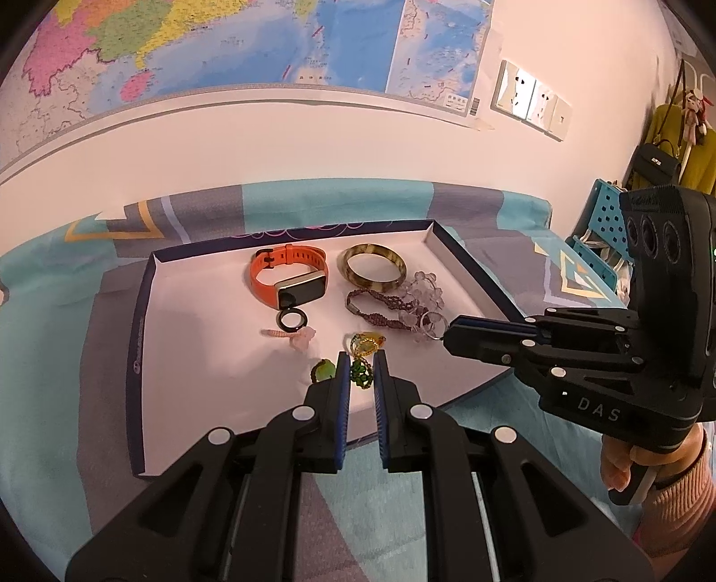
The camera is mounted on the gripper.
Is the spot at pixel (x=343, y=239) nearer than 580 mm to the camera or not? True or false?
true
Pick the nearer of the spot at pixel (x=186, y=158) and the spot at pixel (x=338, y=519).
the spot at pixel (x=338, y=519)
Find which of the spot at pixel (x=510, y=233) and the spot at pixel (x=317, y=447) lies farther from the camera.
the spot at pixel (x=510, y=233)
